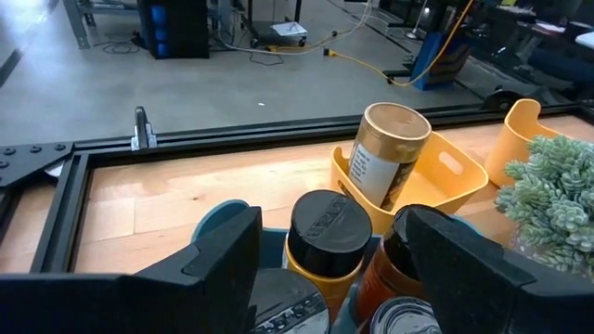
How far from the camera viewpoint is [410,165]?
0.265 metres

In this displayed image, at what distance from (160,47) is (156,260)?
2.668 meters

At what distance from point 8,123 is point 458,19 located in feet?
10.333

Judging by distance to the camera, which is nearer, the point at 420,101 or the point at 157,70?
the point at 157,70

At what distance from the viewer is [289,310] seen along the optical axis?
0.124 m

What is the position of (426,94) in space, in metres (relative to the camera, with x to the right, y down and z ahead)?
(1.184, -0.716, 2.802)

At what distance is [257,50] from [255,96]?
0.963m

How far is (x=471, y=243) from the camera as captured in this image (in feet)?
0.248

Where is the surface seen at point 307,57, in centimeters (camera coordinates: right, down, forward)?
(7.8, -113.5, 302.4)

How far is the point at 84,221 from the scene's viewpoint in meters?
0.275

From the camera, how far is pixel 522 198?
0.262 meters

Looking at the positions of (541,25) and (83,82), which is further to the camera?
(83,82)

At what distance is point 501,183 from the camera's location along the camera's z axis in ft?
1.258

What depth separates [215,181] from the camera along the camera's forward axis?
0.334m

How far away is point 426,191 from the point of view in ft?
1.203

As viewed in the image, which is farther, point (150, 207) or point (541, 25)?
point (541, 25)

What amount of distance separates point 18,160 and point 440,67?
10.414 feet
